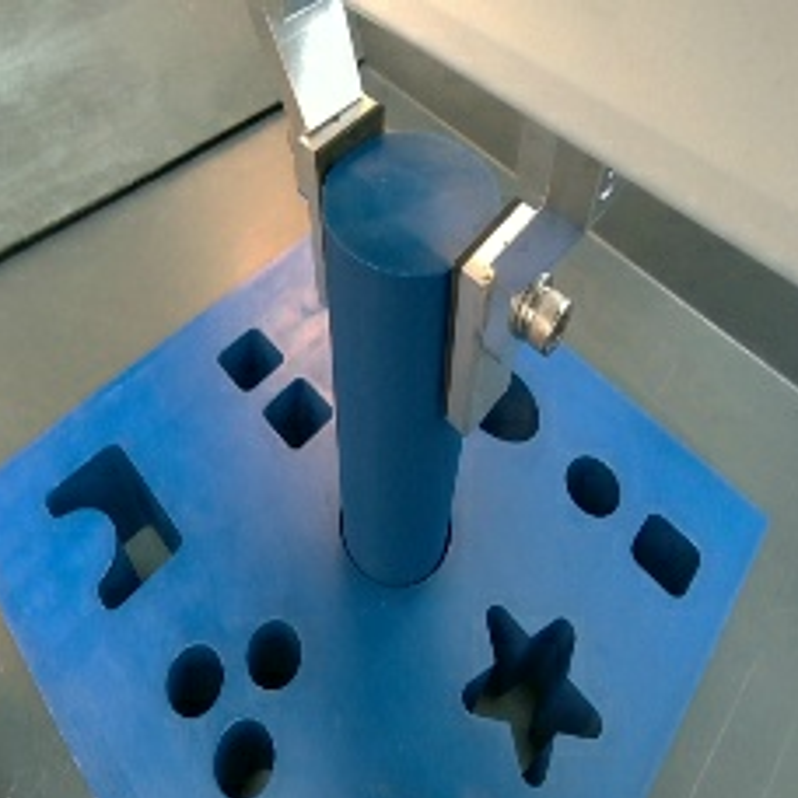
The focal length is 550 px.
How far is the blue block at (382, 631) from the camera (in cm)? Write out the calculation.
Physical size ~ 24.8 cm
Endpoints: (6, 465), (662, 756)
Apparent size = sqrt((662 - 6)**2 + (756 - 465)**2) = 718 px
Distance = focal length * physical size / apparent size = 550 * 24.8 / 718 = 19.0 cm
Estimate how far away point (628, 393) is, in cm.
31.0
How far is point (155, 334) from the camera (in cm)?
31.3
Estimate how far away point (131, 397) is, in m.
0.229
